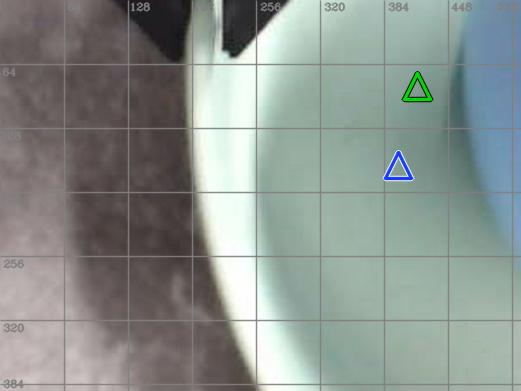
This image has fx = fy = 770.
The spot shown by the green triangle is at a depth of 16.0 cm.
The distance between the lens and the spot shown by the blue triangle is 15.9 cm.
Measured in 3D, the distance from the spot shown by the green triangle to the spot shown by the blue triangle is 1.6 cm.
